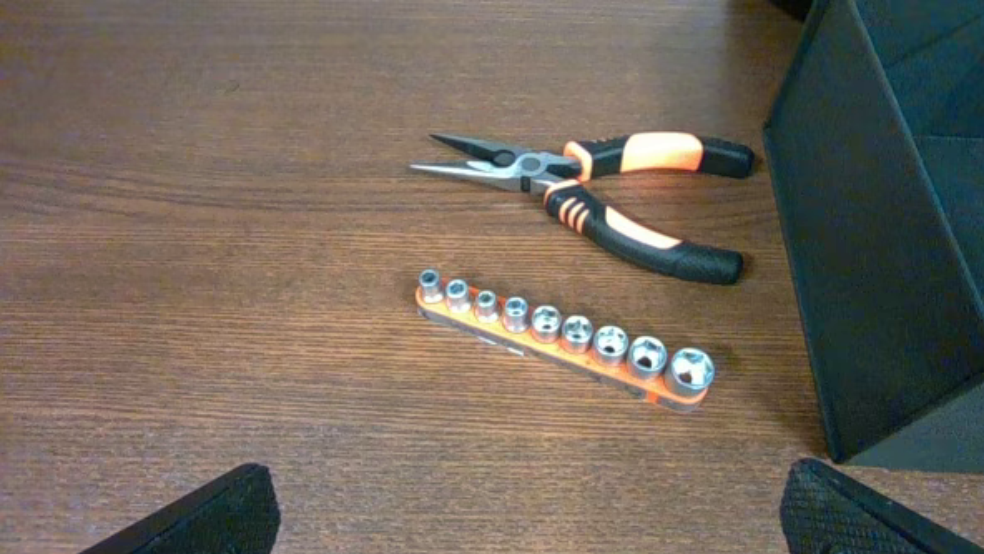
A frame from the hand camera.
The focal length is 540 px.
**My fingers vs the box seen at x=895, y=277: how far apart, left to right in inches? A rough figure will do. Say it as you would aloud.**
right by four inches

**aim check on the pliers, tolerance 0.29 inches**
no

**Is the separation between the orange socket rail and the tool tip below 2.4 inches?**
no

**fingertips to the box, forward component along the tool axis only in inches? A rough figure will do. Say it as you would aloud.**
three inches

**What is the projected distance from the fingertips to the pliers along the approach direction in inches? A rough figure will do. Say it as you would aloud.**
eight inches

